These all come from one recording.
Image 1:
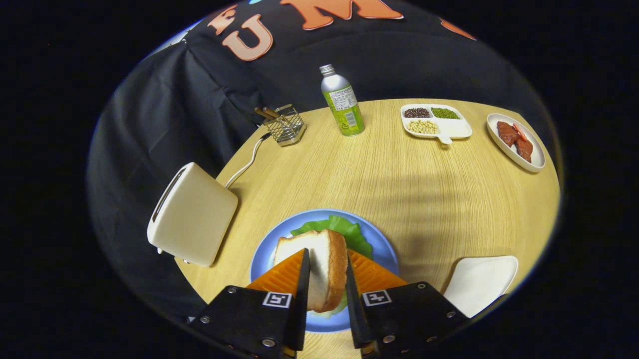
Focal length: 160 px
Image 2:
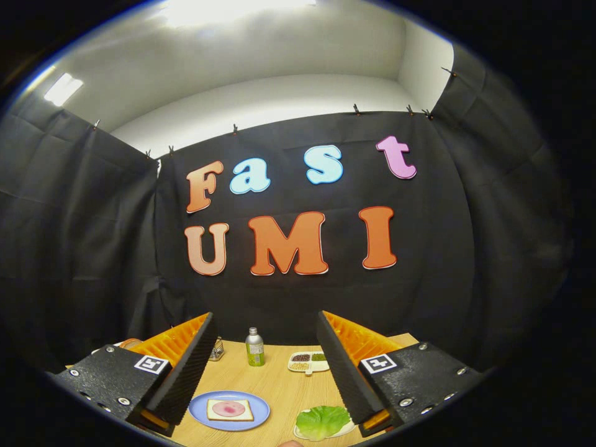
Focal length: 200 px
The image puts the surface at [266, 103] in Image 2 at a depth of 1903 mm.
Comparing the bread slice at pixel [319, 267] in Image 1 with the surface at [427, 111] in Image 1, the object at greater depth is the surface at [427, 111] in Image 1.
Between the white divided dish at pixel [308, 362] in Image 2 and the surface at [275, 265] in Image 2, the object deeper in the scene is the surface at [275, 265] in Image 2.
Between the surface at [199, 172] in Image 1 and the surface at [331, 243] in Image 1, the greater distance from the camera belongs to the surface at [199, 172] in Image 1.
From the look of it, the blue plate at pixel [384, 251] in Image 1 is 162 mm from the camera.
